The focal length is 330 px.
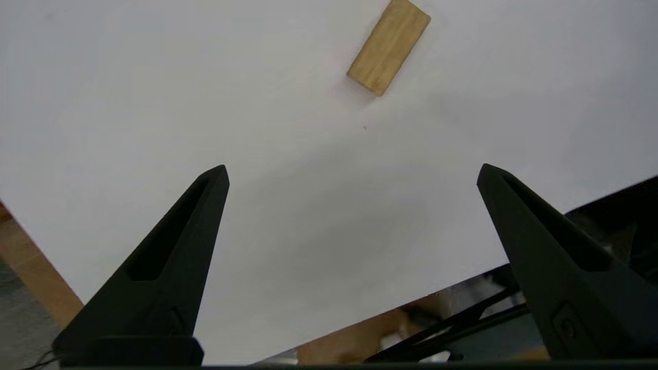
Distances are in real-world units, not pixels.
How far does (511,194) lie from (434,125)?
0.173 m

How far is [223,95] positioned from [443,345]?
1.010 feet

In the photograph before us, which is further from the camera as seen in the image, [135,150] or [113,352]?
[135,150]

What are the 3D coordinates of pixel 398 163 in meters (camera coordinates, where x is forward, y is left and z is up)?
(0.274, -0.053, 0.022)

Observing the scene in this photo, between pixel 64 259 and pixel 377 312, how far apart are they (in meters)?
0.301

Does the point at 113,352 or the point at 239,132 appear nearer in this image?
the point at 113,352

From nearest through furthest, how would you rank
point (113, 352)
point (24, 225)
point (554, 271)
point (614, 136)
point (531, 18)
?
point (113, 352) < point (554, 271) < point (531, 18) < point (614, 136) < point (24, 225)

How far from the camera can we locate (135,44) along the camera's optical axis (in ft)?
0.842

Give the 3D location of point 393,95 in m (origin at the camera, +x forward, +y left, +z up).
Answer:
(0.260, -0.047, 0.074)

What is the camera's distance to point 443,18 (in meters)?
0.243

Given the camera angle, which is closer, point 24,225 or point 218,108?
point 218,108

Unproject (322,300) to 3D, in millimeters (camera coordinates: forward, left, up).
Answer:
(313, 11, -105)

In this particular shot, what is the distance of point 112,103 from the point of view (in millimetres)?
270

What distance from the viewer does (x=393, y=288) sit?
0.306 metres

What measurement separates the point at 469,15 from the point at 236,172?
21.9cm

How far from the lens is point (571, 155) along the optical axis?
267 mm

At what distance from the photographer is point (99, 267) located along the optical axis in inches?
12.28

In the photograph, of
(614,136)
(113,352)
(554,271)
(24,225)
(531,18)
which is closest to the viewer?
(113,352)

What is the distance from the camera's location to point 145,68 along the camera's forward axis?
261 mm

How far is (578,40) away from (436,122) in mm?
117

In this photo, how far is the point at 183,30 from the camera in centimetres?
25.2

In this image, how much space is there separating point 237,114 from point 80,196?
0.165 m

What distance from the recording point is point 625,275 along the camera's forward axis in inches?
2.90
